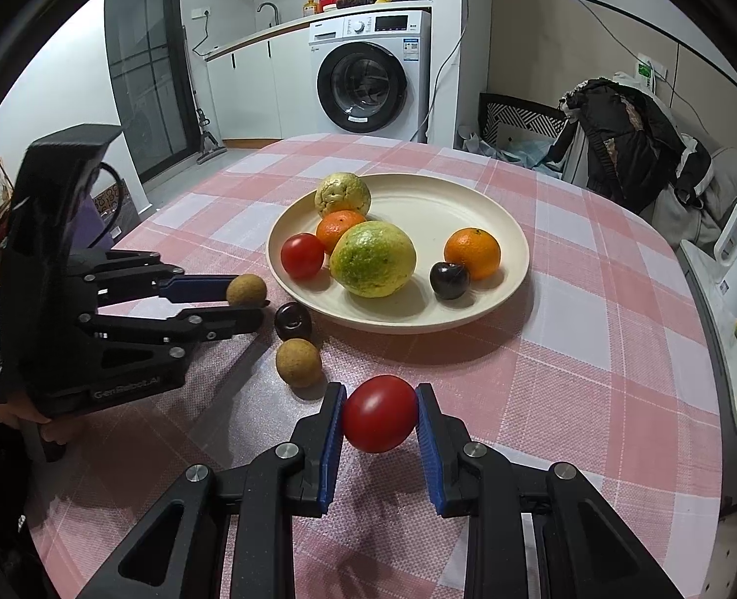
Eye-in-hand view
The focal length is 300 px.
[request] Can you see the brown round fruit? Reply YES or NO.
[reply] YES.
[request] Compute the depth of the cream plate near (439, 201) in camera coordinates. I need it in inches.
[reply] It's about 10.8 inches away.
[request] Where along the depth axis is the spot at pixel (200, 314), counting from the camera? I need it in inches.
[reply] Roughly 5.4 inches from the viewpoint.
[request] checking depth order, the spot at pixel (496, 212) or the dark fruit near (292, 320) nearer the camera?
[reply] Going with the dark fruit near (292, 320).
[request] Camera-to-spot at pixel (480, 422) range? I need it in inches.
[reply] Around 5.4 inches.
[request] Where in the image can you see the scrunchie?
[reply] I can't see the scrunchie here.
